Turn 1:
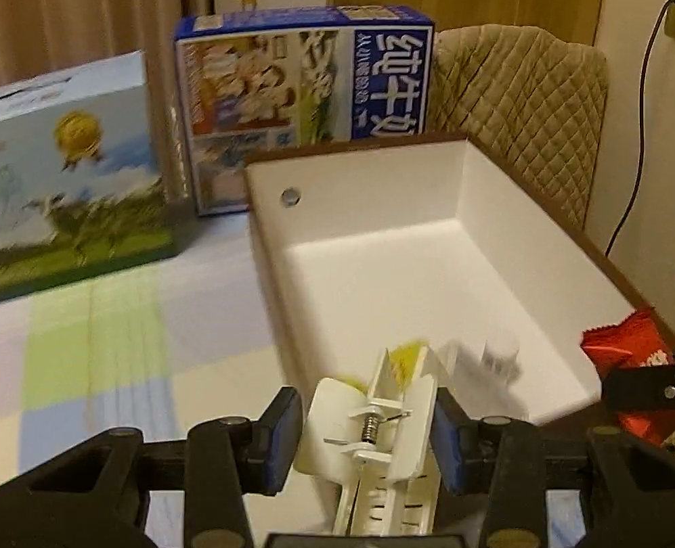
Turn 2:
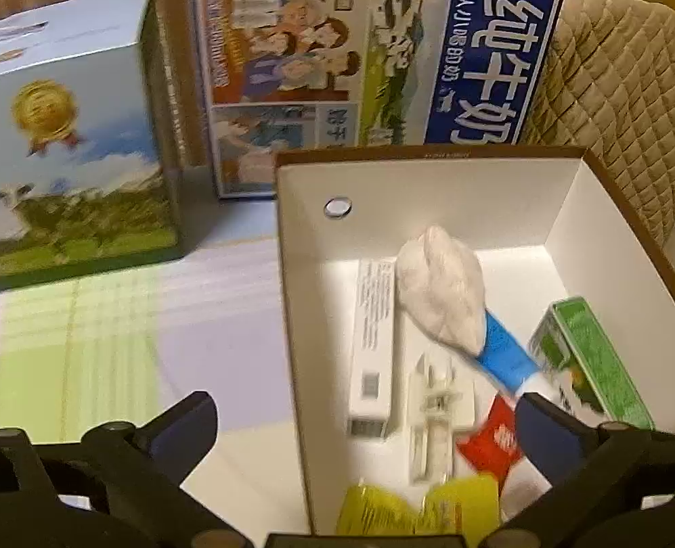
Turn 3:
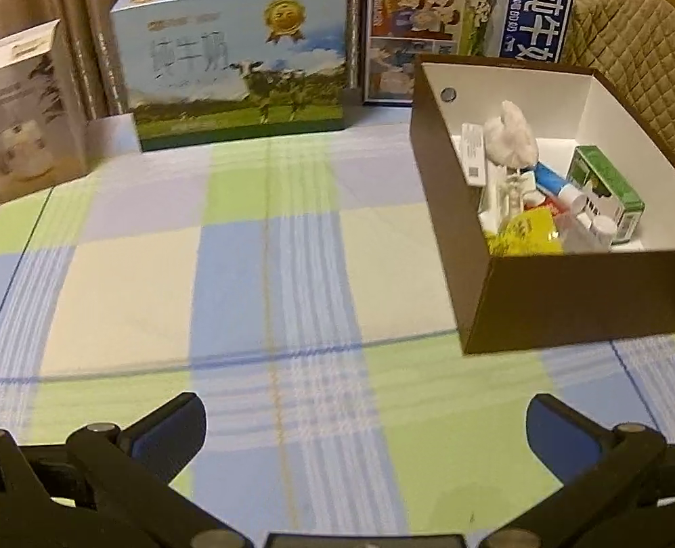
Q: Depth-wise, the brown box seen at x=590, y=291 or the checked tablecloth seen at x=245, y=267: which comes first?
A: brown box
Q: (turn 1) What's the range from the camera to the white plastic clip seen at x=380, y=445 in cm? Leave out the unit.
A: 13.7
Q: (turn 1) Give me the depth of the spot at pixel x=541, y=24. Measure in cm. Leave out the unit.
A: 68.3
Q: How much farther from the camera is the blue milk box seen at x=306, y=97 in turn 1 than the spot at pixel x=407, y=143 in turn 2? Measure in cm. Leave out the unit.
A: 9.7
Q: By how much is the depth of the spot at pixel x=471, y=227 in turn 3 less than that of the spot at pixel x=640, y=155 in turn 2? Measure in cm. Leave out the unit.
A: 20.2
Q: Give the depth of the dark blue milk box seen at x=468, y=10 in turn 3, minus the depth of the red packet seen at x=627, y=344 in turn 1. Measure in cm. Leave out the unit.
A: 37.9
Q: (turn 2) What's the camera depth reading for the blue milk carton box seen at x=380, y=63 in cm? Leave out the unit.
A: 36.3
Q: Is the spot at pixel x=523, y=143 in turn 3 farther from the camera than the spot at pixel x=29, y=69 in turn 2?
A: yep
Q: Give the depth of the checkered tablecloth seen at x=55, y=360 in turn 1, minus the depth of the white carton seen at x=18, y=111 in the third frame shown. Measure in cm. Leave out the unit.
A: -6.9
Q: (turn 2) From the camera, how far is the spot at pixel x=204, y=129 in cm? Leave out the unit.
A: 39.8
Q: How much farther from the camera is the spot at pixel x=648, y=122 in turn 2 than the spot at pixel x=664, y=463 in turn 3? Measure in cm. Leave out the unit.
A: 45.8
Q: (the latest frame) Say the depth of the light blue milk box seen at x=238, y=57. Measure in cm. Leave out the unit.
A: 54.7
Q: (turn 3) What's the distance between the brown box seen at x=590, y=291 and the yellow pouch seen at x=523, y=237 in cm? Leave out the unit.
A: 10.6
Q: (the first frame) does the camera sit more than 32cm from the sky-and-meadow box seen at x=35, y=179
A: yep
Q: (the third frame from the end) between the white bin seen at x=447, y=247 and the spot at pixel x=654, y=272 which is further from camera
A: spot at pixel x=654, y=272
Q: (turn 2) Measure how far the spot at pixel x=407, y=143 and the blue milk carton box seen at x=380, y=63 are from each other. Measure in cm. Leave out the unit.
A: 8.2
